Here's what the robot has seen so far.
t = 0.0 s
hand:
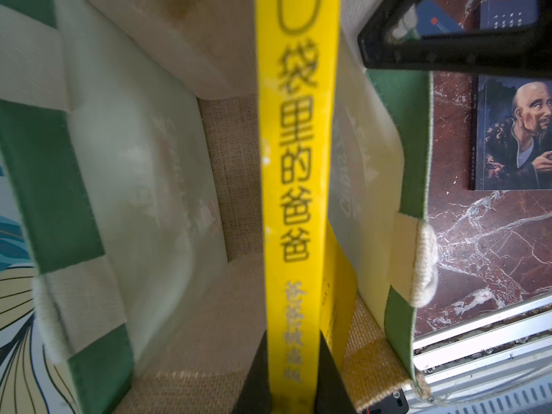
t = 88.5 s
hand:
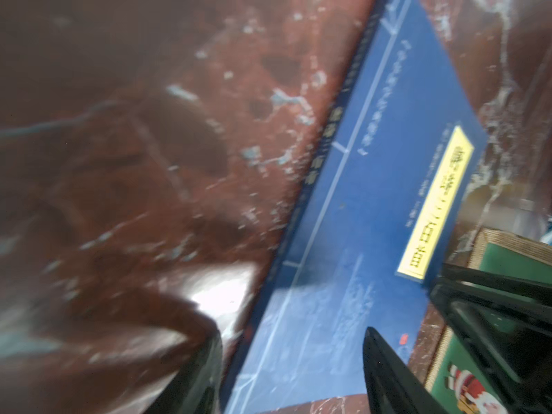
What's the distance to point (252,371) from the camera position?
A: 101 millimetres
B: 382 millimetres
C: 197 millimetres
A: 101 millimetres
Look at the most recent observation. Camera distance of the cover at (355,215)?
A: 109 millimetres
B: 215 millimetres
A: 109 millimetres
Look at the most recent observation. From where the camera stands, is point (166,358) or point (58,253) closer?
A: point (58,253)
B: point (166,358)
A: point (58,253)
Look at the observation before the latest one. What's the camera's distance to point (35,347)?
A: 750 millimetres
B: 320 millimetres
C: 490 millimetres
B: 320 millimetres
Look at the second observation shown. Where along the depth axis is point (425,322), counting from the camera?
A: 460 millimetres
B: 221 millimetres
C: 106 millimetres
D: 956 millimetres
B: 221 millimetres
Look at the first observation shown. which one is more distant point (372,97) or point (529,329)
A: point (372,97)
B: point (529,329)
B: point (529,329)
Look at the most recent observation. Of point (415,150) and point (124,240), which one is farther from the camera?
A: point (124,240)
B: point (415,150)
B: point (415,150)
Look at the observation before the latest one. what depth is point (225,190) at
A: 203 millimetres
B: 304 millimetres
B: 304 millimetres
